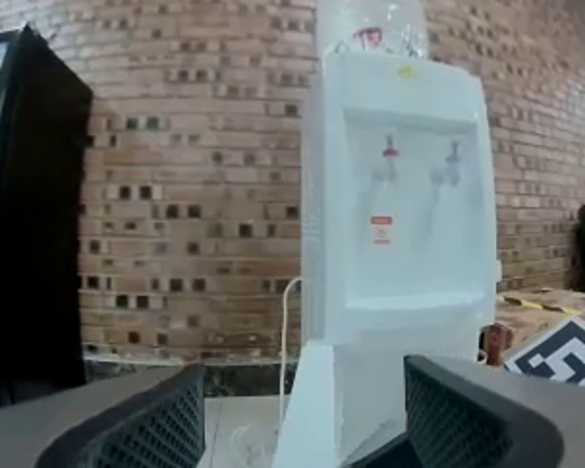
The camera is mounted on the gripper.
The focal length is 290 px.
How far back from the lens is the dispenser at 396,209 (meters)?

0.439 m.

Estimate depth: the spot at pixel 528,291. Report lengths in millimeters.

1026 mm.

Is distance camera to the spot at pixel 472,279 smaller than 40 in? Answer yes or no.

Yes.

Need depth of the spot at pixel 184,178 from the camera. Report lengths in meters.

0.923 m.

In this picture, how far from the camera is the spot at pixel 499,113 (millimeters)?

1089 mm.

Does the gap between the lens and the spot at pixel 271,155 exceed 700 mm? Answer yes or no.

Yes.

